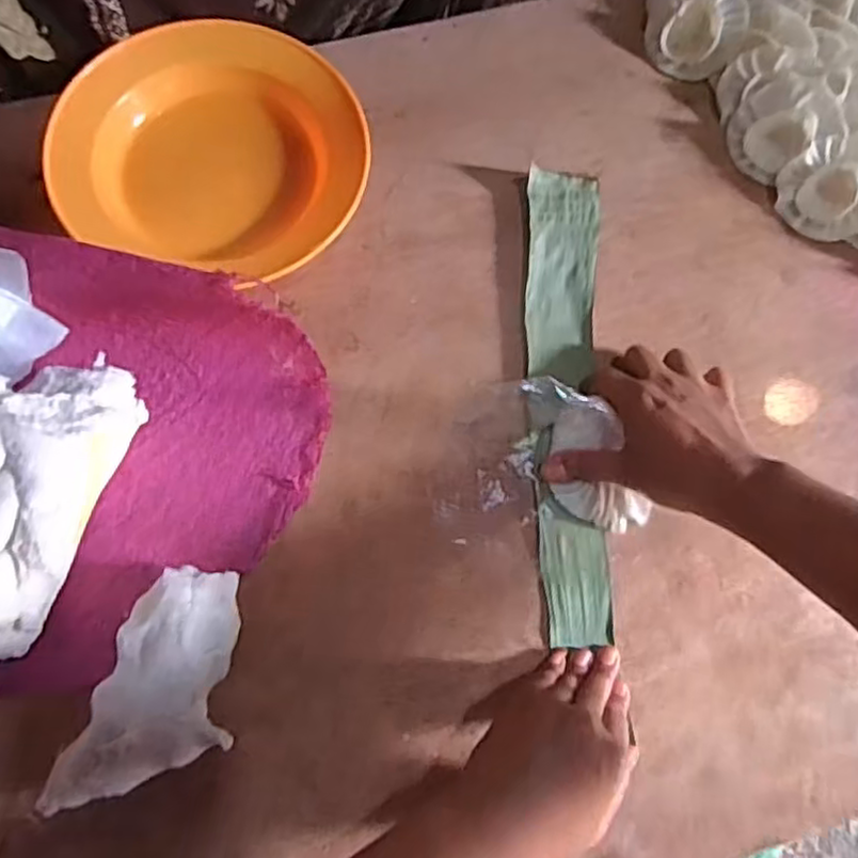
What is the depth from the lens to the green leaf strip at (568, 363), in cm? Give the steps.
Edges: (559, 170), (574, 645)
Actual size parallel to the image plane ≈ 33.6 cm
Apparent size = √((574 - 559)² + (645 - 170)²) = 475 px
Focal length ≈ 740 px
Distance = focal length × actual size / apparent size = 740 × 33.6 / 475 = 52.3 cm
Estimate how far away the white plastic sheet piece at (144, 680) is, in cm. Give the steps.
Edges: (187, 565), (69, 809)
Actual size parallel to the image plane ≈ 15.7 cm
Apparent size = √((187 - 69)² + (809 - 565)²) = 271 px
Distance = focal length × actual size / apparent size = 740 × 15.7 / 271 = 42.9 cm
